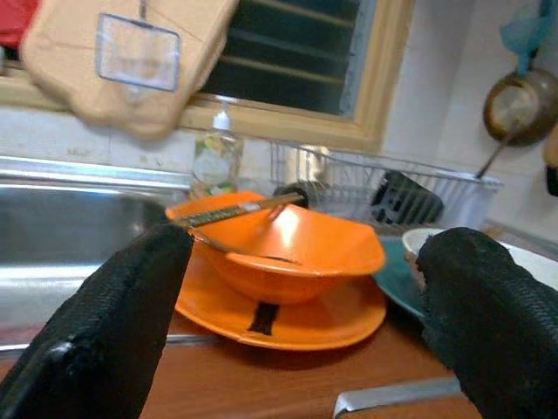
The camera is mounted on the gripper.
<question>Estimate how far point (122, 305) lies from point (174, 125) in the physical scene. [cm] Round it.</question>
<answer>~63 cm</answer>
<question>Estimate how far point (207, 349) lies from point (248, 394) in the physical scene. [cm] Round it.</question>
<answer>~5 cm</answer>
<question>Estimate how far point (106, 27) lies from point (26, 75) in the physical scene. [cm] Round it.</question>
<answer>~18 cm</answer>
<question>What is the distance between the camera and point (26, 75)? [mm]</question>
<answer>~593 mm</answer>
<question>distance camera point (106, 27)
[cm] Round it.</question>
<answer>~54 cm</answer>
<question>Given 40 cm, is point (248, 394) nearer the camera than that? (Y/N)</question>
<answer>Y</answer>
